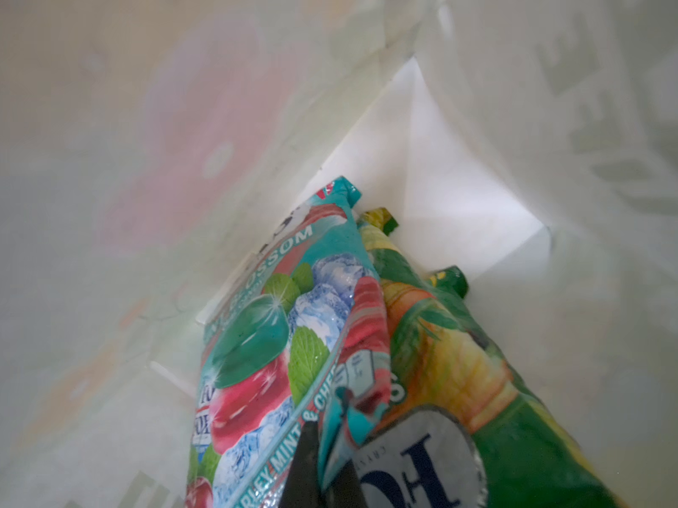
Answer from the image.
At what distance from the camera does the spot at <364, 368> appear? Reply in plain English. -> Looking through the camera, the spot at <364, 368> is about 3.6 inches away.
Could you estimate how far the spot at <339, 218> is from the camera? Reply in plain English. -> The spot at <339, 218> is at a depth of 6.0 inches.
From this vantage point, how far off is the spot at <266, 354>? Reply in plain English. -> In this image, the depth of the spot at <266, 354> is roughly 5.1 inches.
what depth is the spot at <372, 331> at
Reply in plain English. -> From the look of it, the spot at <372, 331> is 4.0 inches from the camera.
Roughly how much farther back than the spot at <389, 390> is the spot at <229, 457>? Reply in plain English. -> In this image, the spot at <229, 457> is behind the spot at <389, 390> by roughly 1.0 inches.
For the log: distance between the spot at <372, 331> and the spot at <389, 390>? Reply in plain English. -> The direct distance between the spot at <372, 331> and the spot at <389, 390> works out to 0.8 inches.
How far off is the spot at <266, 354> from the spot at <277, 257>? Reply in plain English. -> A straight line from the spot at <277, 257> to the spot at <266, 354> would be 2.0 inches long.
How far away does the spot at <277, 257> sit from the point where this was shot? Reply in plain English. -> From the viewpoint of this photo, the spot at <277, 257> is 6.2 inches away.
